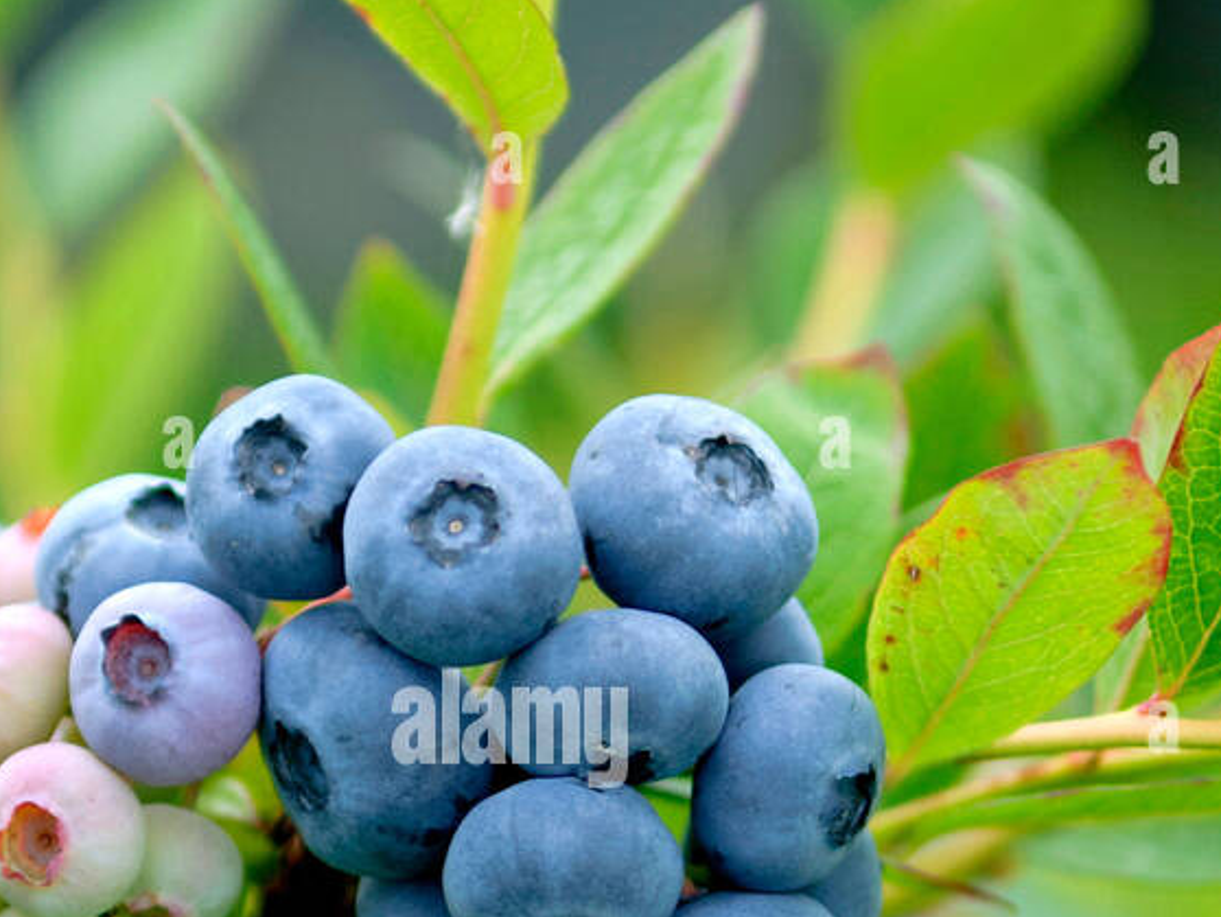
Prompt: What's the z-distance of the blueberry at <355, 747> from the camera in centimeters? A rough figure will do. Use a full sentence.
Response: The blueberry at <355, 747> is at a depth of 23 centimeters.

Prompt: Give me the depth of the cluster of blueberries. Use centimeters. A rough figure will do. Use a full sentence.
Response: From the viewpoint of this photo, the cluster of blueberries is 23 centimeters away.

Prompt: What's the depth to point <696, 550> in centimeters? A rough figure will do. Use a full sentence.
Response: Point <696, 550> is at a depth of 23 centimeters.

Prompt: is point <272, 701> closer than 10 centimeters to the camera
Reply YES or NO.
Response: NO.

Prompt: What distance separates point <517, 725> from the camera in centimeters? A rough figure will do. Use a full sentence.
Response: From the viewpoint of this photo, point <517, 725> is 23 centimeters away.

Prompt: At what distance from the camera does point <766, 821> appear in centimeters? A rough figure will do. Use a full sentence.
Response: Looking through the camera, point <766, 821> is about 23 centimeters away.

